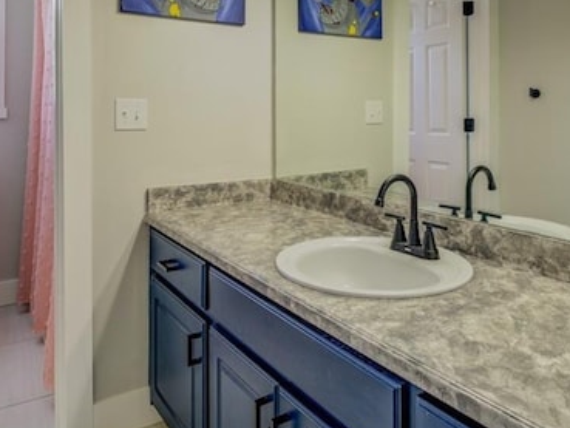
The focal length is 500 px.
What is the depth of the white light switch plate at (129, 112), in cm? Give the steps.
Endpoints: (114, 114), (148, 114)
True size ≈ 12.0 cm
Size in pixels = 148 − 114 = 34 px
Distance from the camera = focal length × true size ÷ size in pixels = 500 × 12.0 ÷ 34 = 176.5 cm
